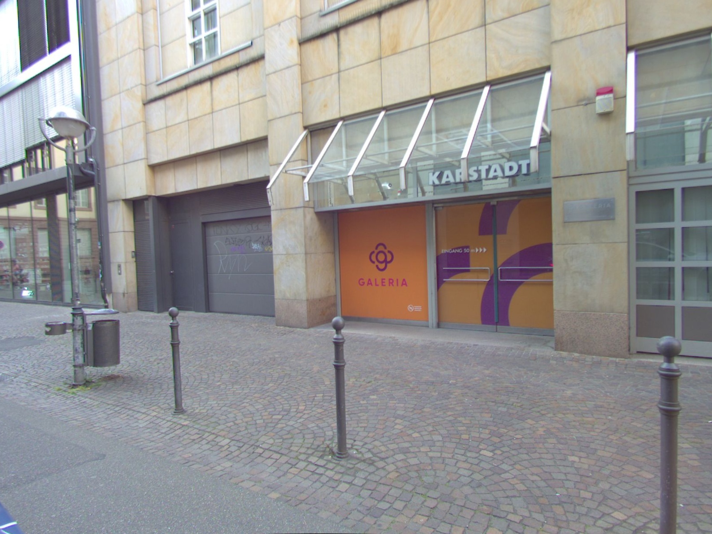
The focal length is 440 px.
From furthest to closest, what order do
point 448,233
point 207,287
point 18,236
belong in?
1. point 18,236
2. point 207,287
3. point 448,233

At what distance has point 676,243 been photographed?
6.04m

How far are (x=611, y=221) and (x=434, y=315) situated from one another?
3.33m

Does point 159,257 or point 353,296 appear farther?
point 159,257

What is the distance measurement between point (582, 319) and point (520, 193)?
7.46 feet

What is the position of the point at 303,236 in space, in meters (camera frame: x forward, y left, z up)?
(8.61, 1.04, 0.59)

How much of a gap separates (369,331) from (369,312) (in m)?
0.62

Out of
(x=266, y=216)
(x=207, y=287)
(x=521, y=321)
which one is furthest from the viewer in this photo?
(x=207, y=287)

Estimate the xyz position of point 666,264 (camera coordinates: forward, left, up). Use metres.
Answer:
(6.00, -3.95, 0.02)

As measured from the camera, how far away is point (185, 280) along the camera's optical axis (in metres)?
11.6

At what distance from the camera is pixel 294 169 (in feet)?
25.9

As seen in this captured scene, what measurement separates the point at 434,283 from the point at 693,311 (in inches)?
146

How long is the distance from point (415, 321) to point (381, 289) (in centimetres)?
92

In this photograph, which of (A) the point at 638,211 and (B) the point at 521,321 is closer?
(A) the point at 638,211

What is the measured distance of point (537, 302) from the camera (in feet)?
24.4

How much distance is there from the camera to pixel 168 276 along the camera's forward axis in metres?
11.8

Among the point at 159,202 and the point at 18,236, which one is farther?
the point at 18,236

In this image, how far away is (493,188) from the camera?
701cm

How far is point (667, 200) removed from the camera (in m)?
6.10

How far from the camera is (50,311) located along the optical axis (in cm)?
1324

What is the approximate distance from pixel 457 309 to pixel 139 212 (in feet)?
30.0

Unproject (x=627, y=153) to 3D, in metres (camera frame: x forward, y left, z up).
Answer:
(5.84, -3.39, 1.38)

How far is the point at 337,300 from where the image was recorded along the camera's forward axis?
9.48m
